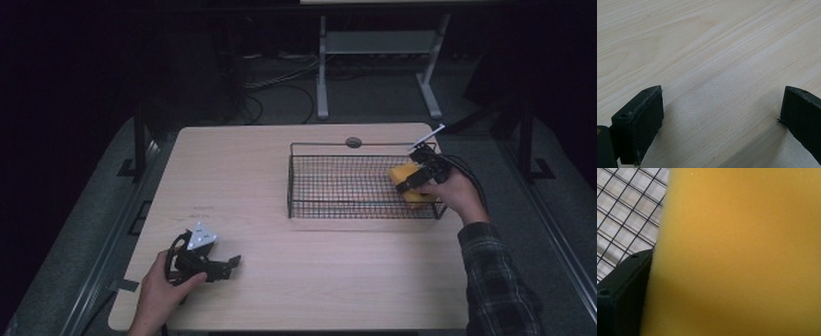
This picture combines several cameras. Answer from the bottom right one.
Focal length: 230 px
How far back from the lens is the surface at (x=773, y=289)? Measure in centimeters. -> 6.5 cm.
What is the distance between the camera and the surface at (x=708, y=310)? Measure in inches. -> I'd estimate 2.6 in.
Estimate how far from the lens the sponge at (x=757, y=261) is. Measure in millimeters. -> Roughly 66 mm from the viewpoint.
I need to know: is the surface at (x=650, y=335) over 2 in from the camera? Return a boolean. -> True
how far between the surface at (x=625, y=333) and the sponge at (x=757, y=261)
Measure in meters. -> Approximately 0.042 m.
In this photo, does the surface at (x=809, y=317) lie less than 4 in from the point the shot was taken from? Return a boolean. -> True
